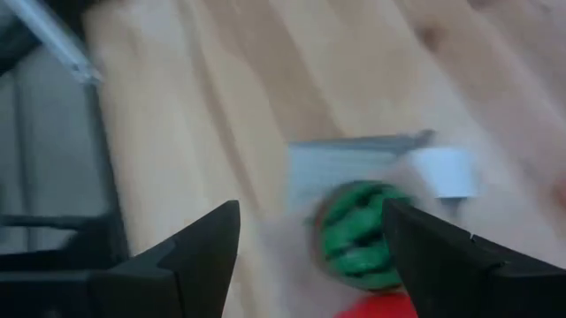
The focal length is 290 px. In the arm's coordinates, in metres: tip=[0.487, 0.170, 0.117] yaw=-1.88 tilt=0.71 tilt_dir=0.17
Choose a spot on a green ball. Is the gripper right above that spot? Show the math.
Green ball: pixel (359, 234)
Where the gripper would land: (336, 217)
Gap right in the image ≈ 0.012 m
Gap up in the image ≈ -0.009 m
Image right, in the arm's axes = (cos(yaw), sin(yaw)) = (cos(-1.88), sin(-1.88)) = (-0.304, -0.953)
Image up, in the arm's axes = (-sin(yaw), cos(yaw)) = (0.953, -0.304)
Move = gap right × image right + gap up × image up = 0.012 × (-0.304, -0.953) + (-0.009) × (0.953, -0.304) = (-0.012, -0.009) m
New position = tip + move = (0.487, 0.170) + (-0.012, -0.009) = (0.475, 0.161) m
Length of the move = √((-0.012)² + (-0.009)²) = 0.015 m
Lined up (within 0.02 m)? 0.015 < 0.02, so yes
